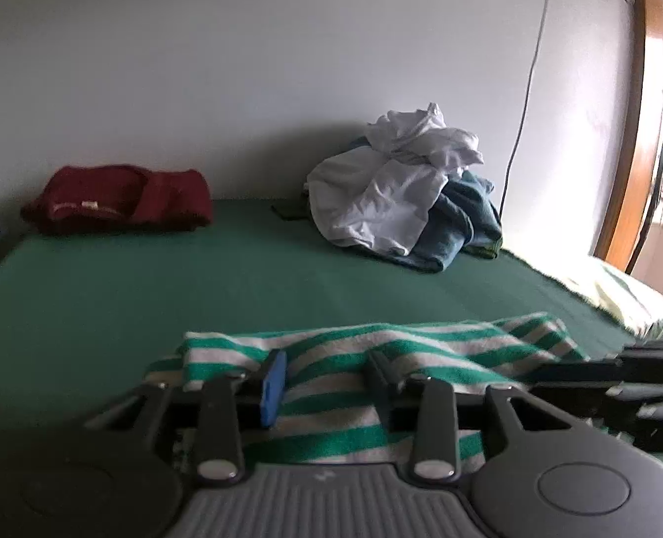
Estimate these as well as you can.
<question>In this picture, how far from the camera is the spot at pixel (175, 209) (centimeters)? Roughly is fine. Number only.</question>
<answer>47</answer>
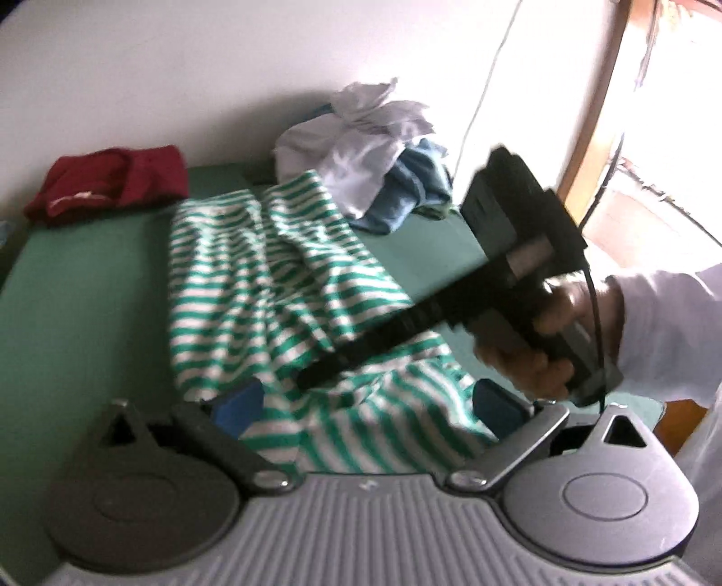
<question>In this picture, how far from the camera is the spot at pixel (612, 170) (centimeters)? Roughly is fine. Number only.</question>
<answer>132</answer>
